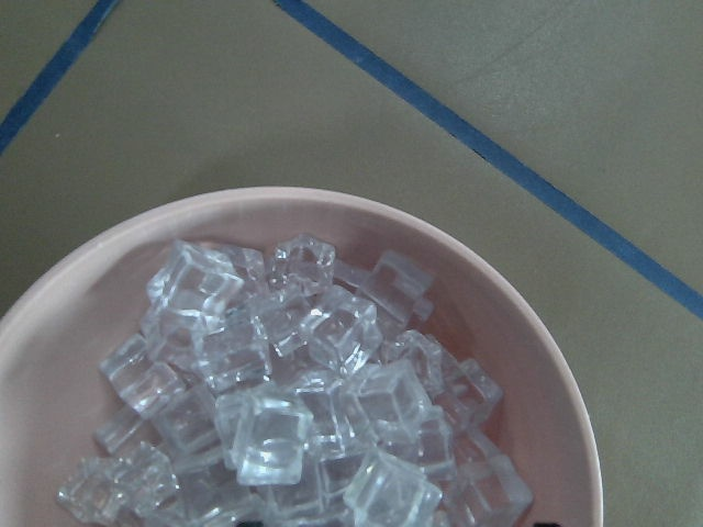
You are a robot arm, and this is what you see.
The maximum extent of the ice at 145,383 is roughly 3 cm.
A grasp on the ice at 145,383 requires a jaw opening of about 2 cm.
The depth of the ice at 145,383 is 20 cm.
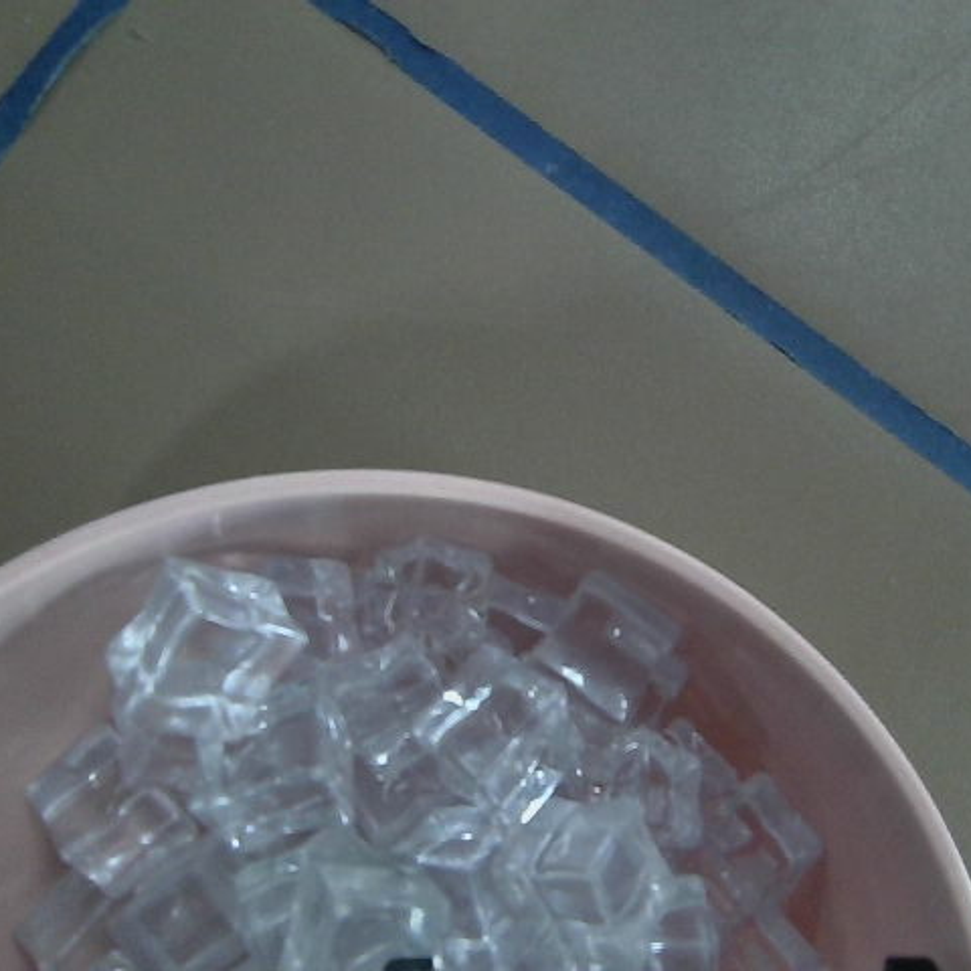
The depth of the ice at 199,658 is 17 cm.
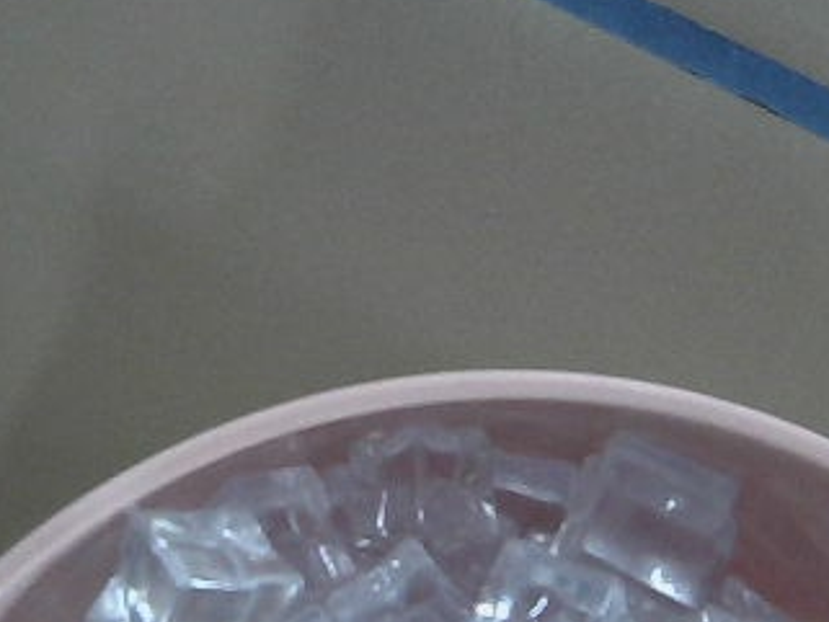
The depth of the ice at 654,517 is 19 cm.
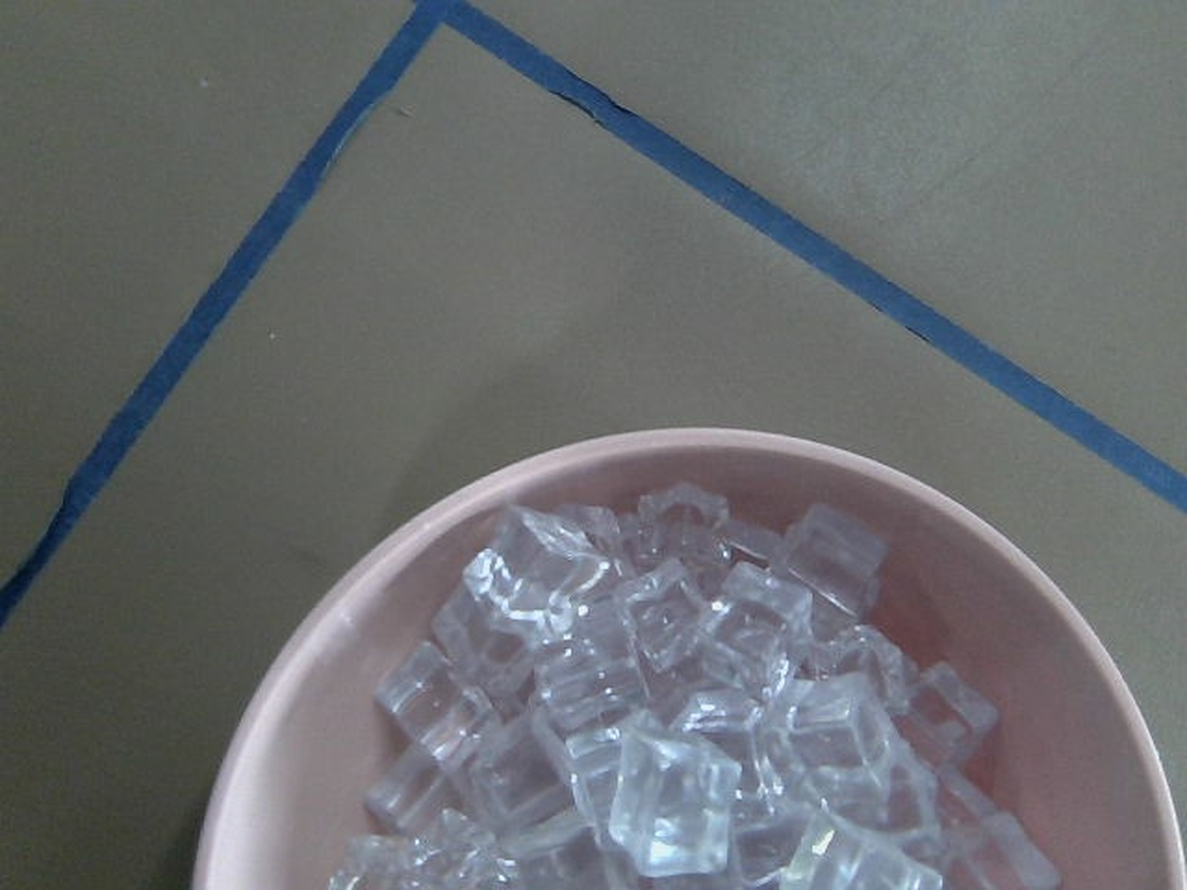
The depth of the ice at 442,712 is 23 cm.
